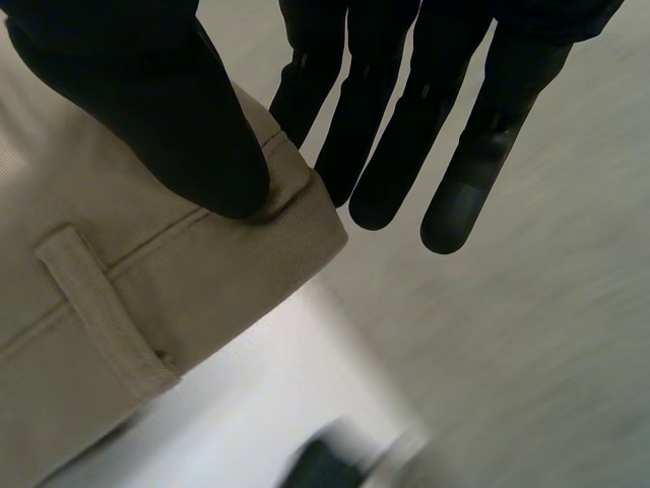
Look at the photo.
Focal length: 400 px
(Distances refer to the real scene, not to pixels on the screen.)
**Question:** How distant is the point at column 504, row 361 from the point at column 324, row 303? Tell me briefly.
**Answer:** Roughly 0.29 meters.

**Question:** is the point at column 320, row 119 nearer to camera compared to the point at column 240, row 385
**Answer:** nope

**Question:** Let me know the depth of the point at column 324, row 303. Tell me briefly.
**Answer:** It's 0.62 meters away.

**Question:** What is the distance between the point at column 523, row 197 and the point at column 244, row 22, measured point to point? Tell me briefly.
**Answer:** Roughly 0.52 meters in a straight line.

**Question:** How far is the point at column 523, row 197 from where the picture was taken? Tell me briefly.
**Answer:** Estimated at 0.57 meters.

